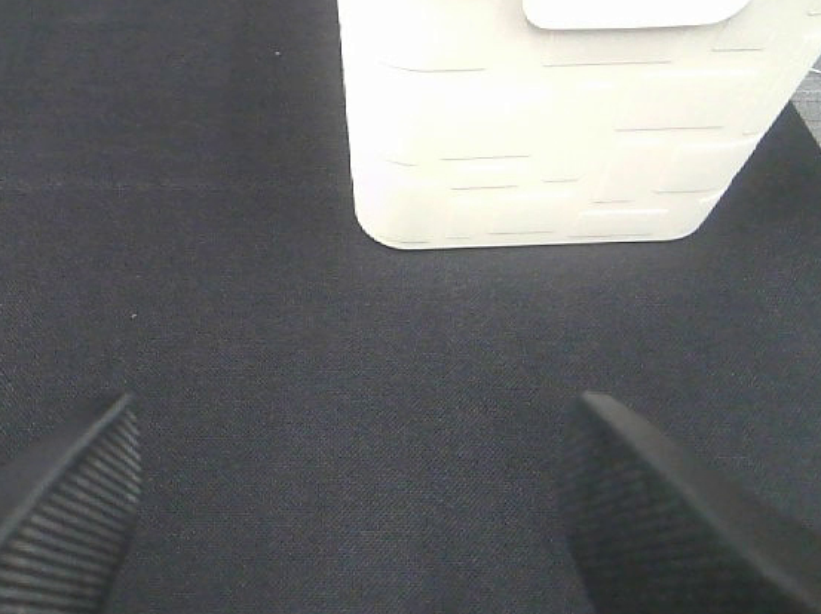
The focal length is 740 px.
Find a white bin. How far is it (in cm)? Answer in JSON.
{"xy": [566, 89], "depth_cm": 32.0}
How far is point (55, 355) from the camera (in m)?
0.38
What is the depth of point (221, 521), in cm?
33.1
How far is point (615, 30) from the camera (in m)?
0.29
